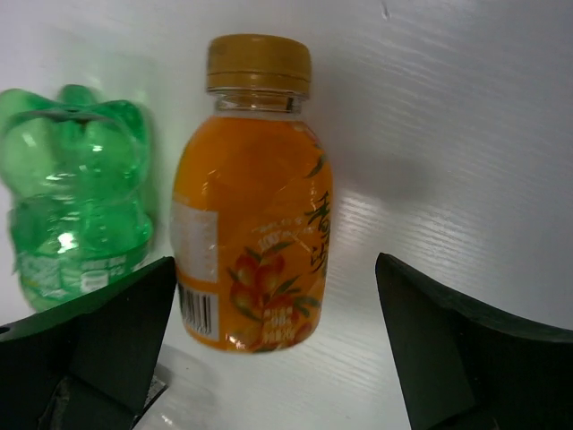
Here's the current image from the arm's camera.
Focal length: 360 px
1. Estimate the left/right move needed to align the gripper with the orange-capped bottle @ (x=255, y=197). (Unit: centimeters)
left by 0.6 centimeters
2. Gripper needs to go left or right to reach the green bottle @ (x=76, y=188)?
left
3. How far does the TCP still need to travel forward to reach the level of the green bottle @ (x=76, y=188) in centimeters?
about 2.3 centimeters
